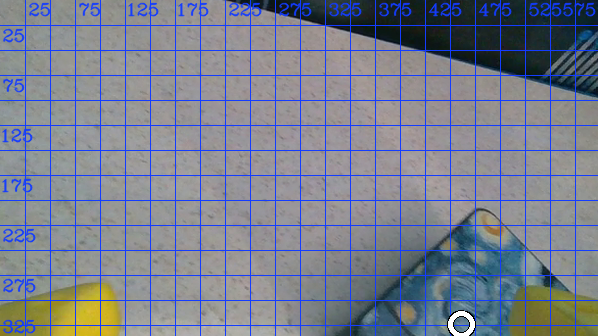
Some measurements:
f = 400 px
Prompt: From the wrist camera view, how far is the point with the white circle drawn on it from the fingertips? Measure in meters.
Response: 0.21 meters

